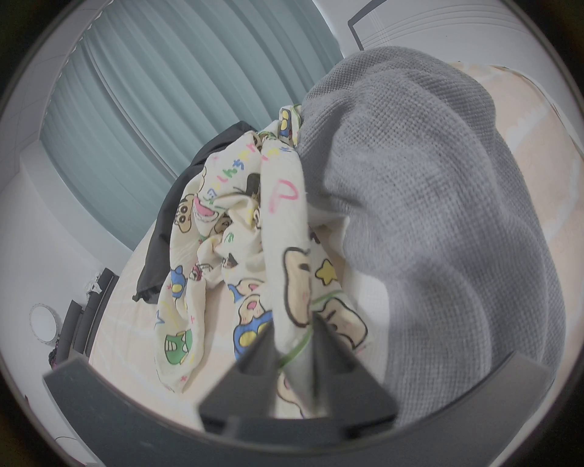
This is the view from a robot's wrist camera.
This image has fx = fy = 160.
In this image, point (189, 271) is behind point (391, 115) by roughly 96 mm.
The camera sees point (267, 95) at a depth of 897 mm.
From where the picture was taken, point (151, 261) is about 194 mm away.
